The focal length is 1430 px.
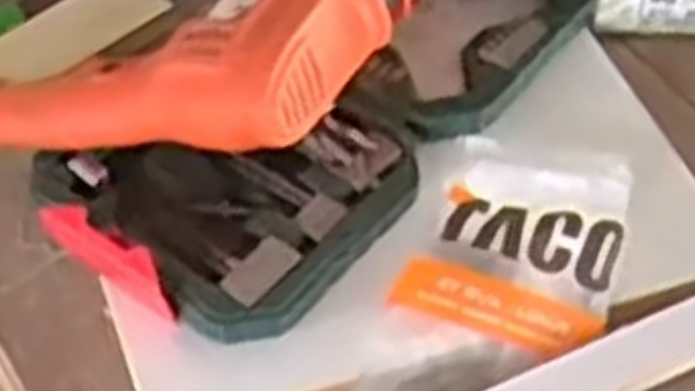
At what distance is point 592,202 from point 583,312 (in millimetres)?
55

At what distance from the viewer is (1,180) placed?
2.566ft

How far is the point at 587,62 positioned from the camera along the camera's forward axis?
827 millimetres

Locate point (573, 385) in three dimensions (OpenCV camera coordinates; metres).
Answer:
(0.104, 0.088, 0.679)

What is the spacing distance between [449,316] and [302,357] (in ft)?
0.24

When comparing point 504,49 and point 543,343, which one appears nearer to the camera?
point 543,343

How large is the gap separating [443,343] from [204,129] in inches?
6.11

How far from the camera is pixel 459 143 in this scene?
2.428ft

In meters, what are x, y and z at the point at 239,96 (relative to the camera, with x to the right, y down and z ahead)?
(-0.052, -0.048, 0.690)

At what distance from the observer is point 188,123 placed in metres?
0.71

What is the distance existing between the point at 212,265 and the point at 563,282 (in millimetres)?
167

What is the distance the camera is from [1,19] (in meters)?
0.82

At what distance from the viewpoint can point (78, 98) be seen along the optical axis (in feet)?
2.40

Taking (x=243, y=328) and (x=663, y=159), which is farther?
(x=663, y=159)

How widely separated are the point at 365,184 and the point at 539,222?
0.295ft

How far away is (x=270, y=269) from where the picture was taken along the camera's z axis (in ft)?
2.26

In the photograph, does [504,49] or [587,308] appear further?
[504,49]

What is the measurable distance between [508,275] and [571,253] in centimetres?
3.1

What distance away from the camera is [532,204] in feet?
2.34

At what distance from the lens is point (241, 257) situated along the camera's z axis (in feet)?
2.27

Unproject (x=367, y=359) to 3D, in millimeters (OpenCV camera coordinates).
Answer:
(9, 77, 677)
